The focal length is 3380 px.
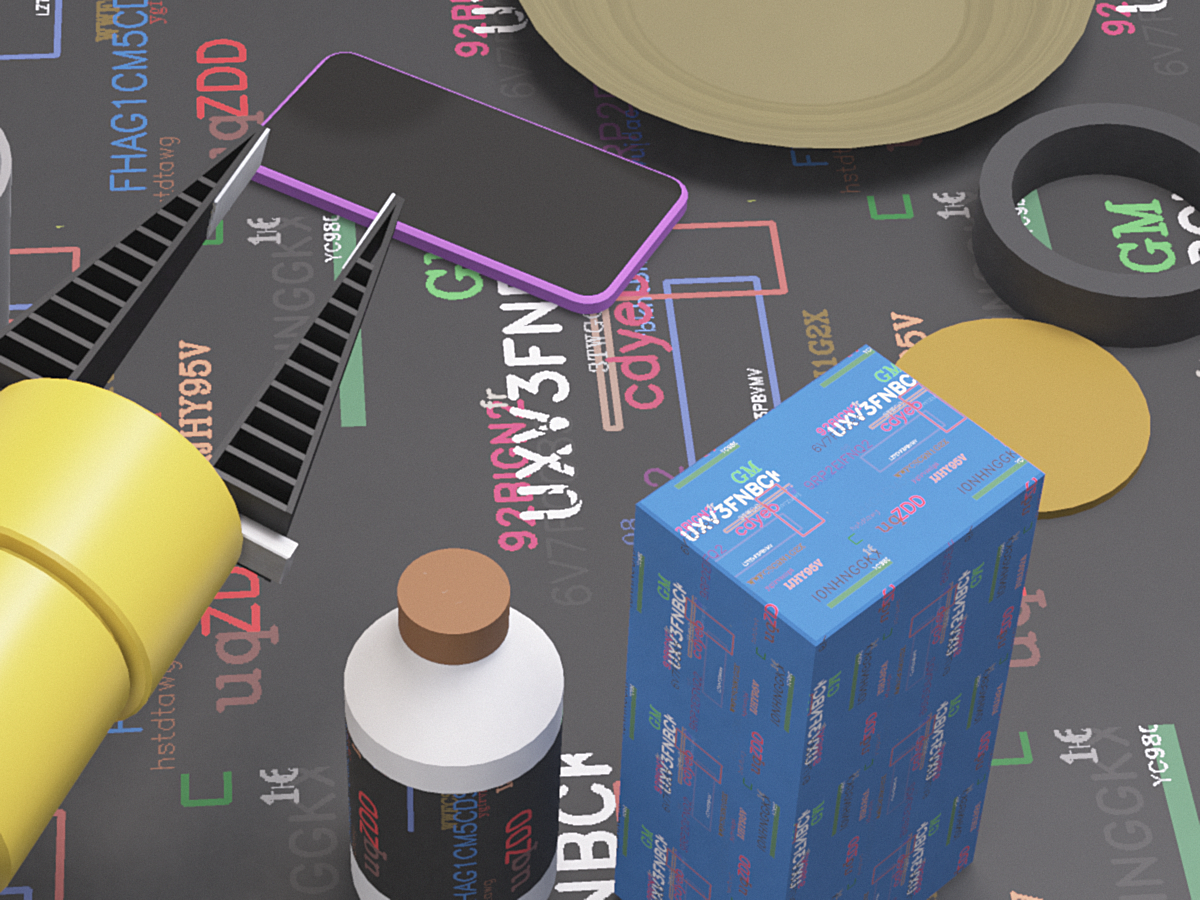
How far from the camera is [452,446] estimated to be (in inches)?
43.34

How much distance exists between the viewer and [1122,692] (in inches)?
40.90

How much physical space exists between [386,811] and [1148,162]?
41.6 centimetres

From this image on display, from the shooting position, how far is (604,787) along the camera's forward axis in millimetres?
1008

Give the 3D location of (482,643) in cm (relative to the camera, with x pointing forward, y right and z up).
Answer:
(89.5, -3.1, -5.1)

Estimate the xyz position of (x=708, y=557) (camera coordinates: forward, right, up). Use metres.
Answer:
(0.846, 0.027, -0.027)

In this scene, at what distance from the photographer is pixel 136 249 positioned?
93.4cm

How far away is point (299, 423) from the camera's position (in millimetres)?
901

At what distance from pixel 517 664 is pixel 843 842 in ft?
0.329

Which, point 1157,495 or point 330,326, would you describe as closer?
point 330,326

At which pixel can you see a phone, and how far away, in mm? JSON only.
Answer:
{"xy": [470, 182], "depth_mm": 1176}

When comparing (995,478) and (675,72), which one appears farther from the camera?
(675,72)

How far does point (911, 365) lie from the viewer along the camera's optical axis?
1127 millimetres

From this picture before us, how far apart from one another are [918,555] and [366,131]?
15.94 inches

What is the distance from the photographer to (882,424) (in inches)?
34.60

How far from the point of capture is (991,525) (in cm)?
86.3

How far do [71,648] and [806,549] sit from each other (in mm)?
184

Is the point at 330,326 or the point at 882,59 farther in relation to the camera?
the point at 882,59
